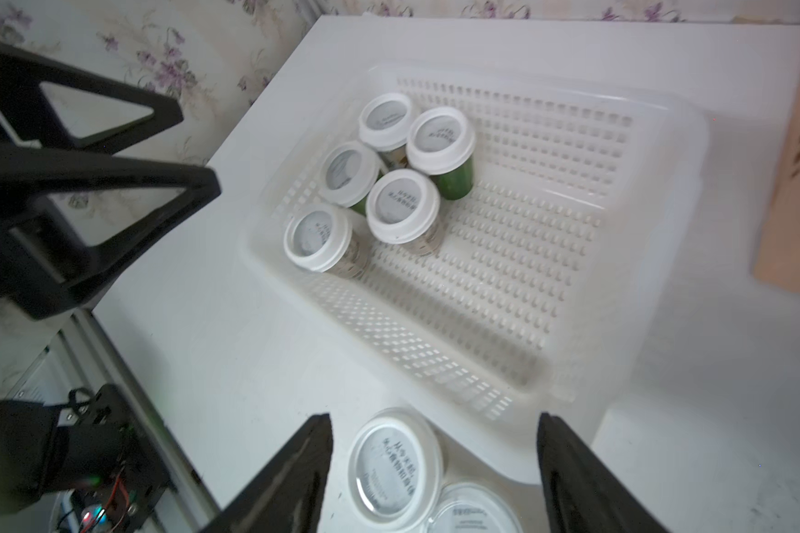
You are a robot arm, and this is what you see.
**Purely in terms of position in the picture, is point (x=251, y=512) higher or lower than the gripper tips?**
lower

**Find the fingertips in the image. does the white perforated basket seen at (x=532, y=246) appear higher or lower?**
higher

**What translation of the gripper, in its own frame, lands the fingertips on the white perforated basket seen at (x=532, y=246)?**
right 10.6 centimeters, down 4.4 centimeters, forward 22.7 centimeters

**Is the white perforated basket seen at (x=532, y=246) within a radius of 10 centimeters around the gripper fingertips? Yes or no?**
no

